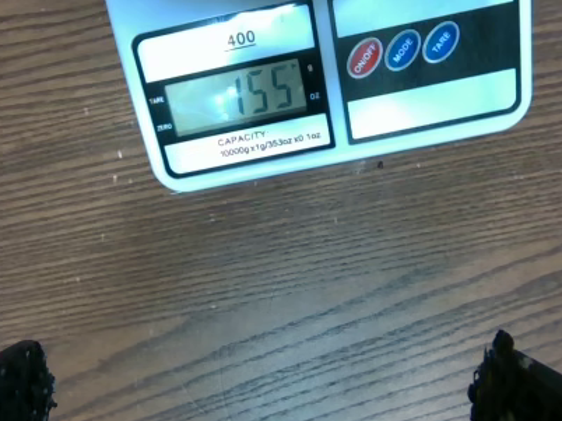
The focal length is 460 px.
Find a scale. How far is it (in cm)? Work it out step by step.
Location: (313, 60)
Edge pixels: (126, 73), (530, 73)
Size in pixels = 530 − 126 = 404 px
Actual size ≈ 15.3 cm
Depth = focal length × actual size ÷ size in pixels = 460 × 15.3 ÷ 404 = 17.4 cm
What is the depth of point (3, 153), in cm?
19.7
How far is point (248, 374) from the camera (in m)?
0.219
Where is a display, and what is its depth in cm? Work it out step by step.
Location: (229, 100)
Edge pixels: (171, 111), (302, 84)
Size in pixels = √((302 − 171)² + (111 − 84)²) = 134 px
Actual size ≈ 5.2 cm
Depth = focal length × actual size ÷ size in pixels = 460 × 5.2 ÷ 134 = 17.9 cm
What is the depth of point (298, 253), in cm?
20.6
